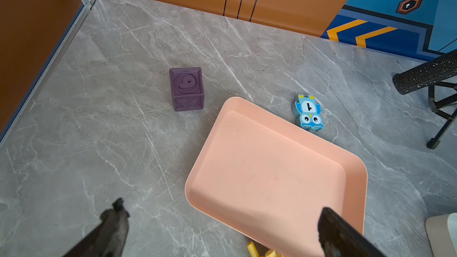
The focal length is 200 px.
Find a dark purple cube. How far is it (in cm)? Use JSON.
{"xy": [187, 87], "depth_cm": 33.5}
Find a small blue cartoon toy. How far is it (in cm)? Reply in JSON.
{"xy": [305, 107], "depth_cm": 39.2}
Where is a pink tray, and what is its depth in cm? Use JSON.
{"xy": [267, 175], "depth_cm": 34.3}
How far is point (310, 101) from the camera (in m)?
0.399
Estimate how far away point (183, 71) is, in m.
0.345
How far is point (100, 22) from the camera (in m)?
0.429
